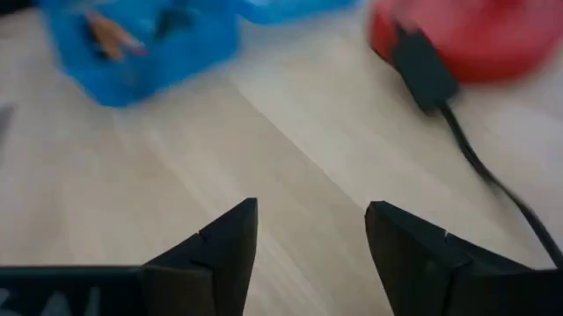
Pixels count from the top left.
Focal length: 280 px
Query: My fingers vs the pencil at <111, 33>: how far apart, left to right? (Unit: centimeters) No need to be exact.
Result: 17 centimeters to the left.
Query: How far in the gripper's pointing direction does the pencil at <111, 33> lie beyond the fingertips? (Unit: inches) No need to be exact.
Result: 8 inches.
